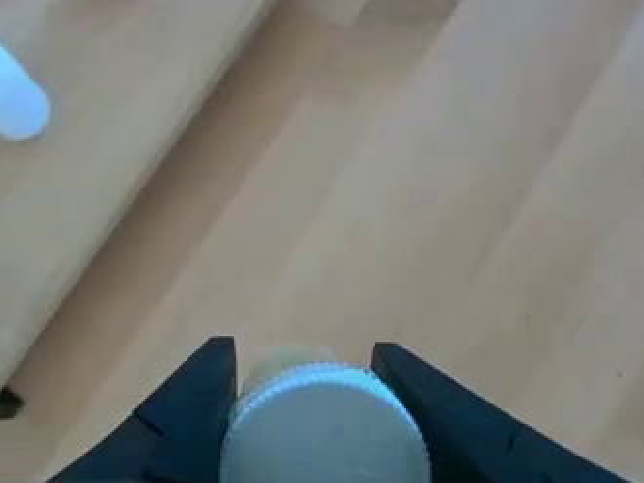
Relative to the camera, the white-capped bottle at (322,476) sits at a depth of 75 mm.
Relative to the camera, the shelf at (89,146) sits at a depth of 327 mm.
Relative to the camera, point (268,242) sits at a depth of 362 mm.
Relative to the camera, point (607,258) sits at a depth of 363 mm.
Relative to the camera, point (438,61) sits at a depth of 390 mm.
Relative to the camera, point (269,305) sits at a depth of 354 mm.
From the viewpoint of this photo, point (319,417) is 76 mm away.
